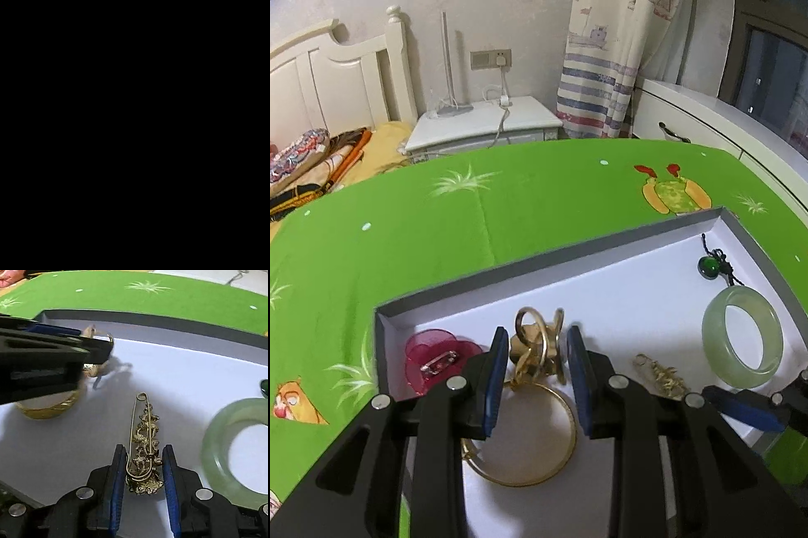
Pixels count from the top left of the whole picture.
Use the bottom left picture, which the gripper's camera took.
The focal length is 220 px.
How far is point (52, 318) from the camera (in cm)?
21.8
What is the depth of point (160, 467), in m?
0.123
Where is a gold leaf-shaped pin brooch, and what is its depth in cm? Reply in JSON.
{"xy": [143, 441], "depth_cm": 13.4}
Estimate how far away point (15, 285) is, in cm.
92.8
